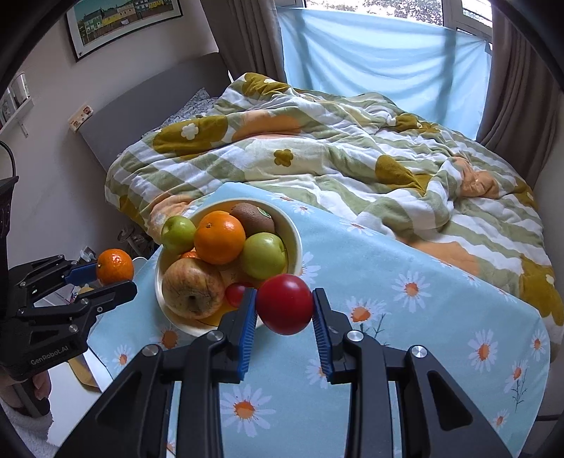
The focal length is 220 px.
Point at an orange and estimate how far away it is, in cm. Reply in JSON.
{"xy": [220, 234], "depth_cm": 21.1}
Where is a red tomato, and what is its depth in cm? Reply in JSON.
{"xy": [284, 301], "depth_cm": 10.5}
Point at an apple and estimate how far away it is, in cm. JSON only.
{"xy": [177, 233], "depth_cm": 25.2}
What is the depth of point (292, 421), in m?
0.169
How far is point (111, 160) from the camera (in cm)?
82.5
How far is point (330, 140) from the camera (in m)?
0.722
